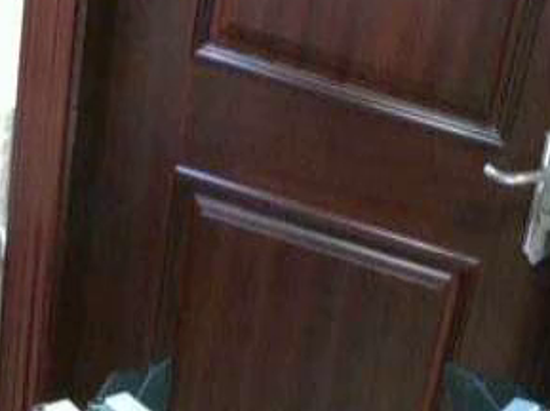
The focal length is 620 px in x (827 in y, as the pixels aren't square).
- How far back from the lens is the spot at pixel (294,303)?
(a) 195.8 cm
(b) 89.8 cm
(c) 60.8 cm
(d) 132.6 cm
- b
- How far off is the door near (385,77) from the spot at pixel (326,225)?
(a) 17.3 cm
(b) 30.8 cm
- a
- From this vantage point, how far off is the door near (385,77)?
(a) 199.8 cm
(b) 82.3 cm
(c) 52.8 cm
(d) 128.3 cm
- b
